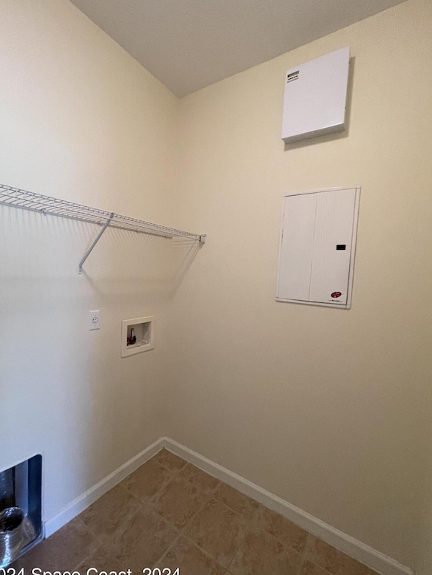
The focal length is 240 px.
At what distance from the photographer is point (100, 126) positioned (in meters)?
1.35

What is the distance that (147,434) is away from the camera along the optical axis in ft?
5.94

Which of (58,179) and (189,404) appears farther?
(189,404)

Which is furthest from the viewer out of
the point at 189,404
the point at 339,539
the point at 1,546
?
the point at 189,404

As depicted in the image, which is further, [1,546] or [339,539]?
[339,539]

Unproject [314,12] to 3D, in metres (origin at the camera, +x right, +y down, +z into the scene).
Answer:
(0.46, -1.31, 1.18)

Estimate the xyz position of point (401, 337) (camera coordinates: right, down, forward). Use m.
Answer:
(0.85, 0.23, 1.16)

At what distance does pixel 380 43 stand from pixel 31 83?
1.61 meters

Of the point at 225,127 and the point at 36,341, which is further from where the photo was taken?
the point at 225,127

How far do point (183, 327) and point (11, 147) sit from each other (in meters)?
1.38

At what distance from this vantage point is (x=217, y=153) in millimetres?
1661

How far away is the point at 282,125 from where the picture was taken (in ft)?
4.53

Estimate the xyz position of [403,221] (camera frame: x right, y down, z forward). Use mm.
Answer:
(850, -302, 1146)

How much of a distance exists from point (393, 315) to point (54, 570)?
77.4 inches

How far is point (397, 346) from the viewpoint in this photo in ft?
3.82

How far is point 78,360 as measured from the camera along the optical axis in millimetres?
1331

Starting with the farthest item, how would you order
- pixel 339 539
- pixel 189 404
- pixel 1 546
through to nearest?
pixel 189 404
pixel 339 539
pixel 1 546

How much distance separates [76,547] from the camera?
1.20m

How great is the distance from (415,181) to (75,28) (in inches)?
70.3

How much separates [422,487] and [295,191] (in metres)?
1.55

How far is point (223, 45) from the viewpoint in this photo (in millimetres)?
1376

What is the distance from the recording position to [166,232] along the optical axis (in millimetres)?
1723

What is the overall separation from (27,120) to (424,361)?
81.4 inches
